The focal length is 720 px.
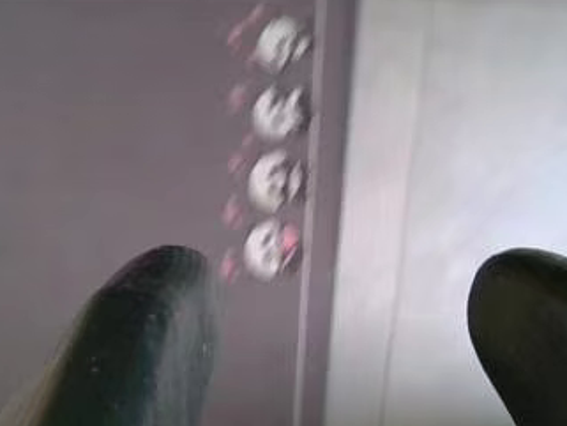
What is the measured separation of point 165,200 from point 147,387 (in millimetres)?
637

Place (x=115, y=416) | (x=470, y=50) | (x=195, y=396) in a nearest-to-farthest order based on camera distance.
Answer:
(x=115, y=416)
(x=195, y=396)
(x=470, y=50)

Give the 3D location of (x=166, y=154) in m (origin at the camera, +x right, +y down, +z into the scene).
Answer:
(-0.113, -0.057, 0.697)

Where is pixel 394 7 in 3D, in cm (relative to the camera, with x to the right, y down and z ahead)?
(10.5, -19.5, 67.8)

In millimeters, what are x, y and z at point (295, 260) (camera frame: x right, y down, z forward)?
(11, 44, 670)

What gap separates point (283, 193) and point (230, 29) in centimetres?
16.9

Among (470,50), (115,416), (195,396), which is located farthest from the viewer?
(470,50)

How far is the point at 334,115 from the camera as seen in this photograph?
67.5 cm

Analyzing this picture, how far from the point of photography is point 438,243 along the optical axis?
656 mm

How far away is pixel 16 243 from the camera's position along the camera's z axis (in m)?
0.72

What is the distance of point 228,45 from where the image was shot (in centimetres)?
69.6

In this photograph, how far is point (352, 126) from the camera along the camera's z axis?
2.213ft

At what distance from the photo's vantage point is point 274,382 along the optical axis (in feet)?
2.18

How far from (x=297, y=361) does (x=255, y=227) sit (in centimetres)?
13.2

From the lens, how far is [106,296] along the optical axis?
0.256ft

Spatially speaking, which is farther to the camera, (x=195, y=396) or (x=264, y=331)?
(x=264, y=331)

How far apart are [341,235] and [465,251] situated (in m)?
0.12

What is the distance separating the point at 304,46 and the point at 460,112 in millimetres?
160

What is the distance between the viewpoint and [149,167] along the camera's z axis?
0.70 meters

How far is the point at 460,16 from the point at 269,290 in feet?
1.03

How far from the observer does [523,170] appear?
651 mm

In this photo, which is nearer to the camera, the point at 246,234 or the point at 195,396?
the point at 195,396

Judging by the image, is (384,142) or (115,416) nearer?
(115,416)
